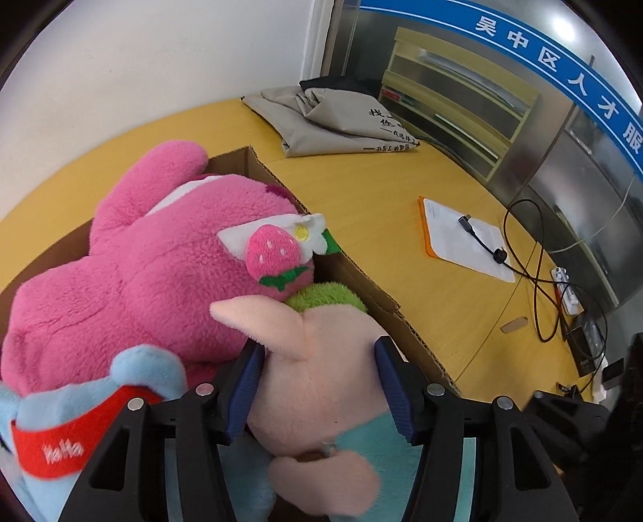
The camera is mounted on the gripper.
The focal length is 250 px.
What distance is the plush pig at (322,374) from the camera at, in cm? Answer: 10.1
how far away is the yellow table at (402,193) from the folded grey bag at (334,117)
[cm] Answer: 21.3
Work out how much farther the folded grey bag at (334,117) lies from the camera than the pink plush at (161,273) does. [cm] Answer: 30.7
